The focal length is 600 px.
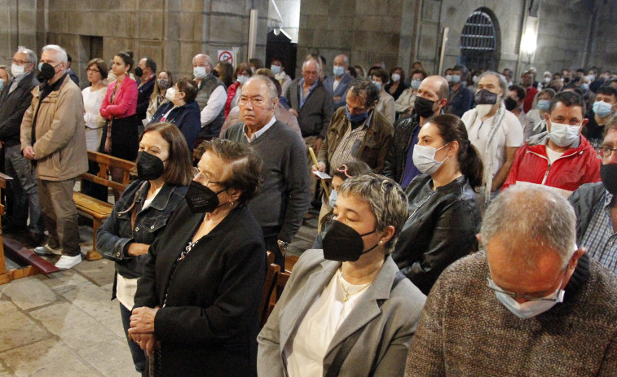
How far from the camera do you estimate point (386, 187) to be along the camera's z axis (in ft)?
7.16

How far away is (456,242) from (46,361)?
103 inches

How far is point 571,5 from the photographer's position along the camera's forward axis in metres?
19.0

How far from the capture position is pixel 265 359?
2.20m

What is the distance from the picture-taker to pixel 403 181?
410 cm

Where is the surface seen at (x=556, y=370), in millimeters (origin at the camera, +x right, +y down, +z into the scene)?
(596, 439, 1441)

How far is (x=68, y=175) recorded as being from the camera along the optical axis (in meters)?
5.09

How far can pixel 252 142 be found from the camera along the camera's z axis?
12.0ft

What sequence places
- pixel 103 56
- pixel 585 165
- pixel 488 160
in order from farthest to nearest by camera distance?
pixel 103 56, pixel 488 160, pixel 585 165

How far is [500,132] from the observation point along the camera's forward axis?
15.5ft

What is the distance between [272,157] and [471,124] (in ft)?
6.75

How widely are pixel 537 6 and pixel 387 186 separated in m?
16.7

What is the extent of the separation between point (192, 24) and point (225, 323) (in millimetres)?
8180

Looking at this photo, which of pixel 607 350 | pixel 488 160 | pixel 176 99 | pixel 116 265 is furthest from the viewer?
pixel 176 99

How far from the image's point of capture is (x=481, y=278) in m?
1.57

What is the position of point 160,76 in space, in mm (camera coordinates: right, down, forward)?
(-2058, -1569, 8359)

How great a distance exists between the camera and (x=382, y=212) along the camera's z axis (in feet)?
7.04

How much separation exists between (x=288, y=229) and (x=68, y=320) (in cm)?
177

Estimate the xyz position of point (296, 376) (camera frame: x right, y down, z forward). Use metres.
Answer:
(-0.04, 0.67, 2.14)

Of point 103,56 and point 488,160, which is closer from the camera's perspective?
point 488,160

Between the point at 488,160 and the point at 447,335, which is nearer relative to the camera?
the point at 447,335

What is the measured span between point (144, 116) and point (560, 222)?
265 inches

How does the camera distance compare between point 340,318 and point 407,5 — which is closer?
point 340,318
